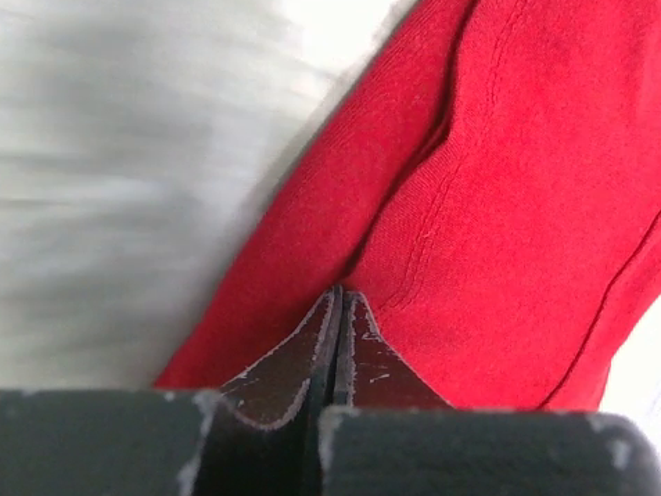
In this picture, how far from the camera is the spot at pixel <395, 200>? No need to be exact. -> 0.15 m
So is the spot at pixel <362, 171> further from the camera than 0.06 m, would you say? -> yes
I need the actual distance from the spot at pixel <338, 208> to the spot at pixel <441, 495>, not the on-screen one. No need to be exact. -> 0.11 m
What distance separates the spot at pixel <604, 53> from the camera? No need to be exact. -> 0.18 m
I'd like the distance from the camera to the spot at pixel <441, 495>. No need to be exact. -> 0.03 m
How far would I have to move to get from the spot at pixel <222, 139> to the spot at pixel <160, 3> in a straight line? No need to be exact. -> 0.03 m
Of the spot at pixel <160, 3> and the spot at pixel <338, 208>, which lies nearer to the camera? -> the spot at pixel <160, 3>
